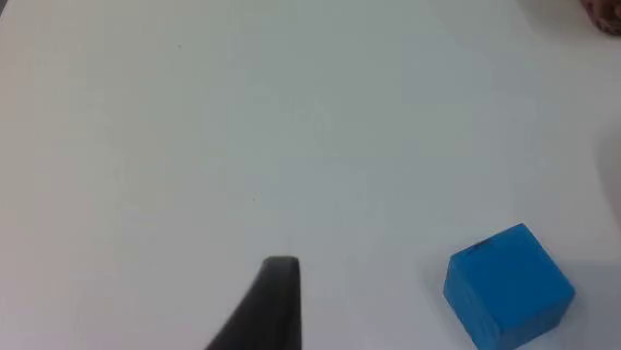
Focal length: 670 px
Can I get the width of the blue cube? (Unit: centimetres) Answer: 6.7 centimetres.
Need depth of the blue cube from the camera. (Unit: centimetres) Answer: 37.1 centimetres.
